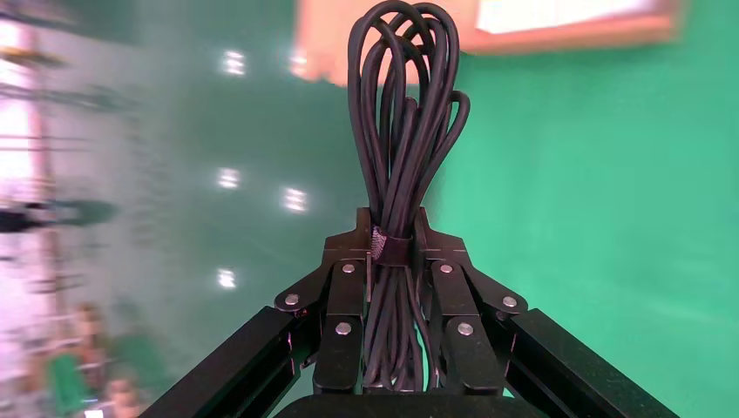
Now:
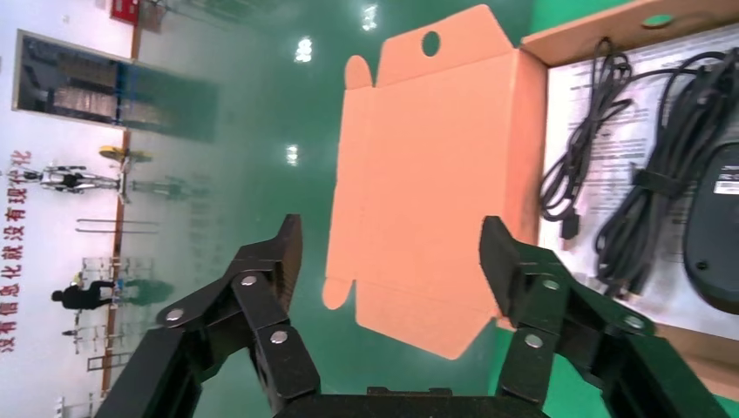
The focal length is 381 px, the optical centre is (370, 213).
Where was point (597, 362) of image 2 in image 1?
on the gripper
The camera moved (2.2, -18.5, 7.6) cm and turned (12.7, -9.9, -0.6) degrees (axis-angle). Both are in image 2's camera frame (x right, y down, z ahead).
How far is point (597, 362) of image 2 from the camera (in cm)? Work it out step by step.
Match in image 1: it moves with the camera, so can't triangulate
Estimated depth ≈ 10.3 cm
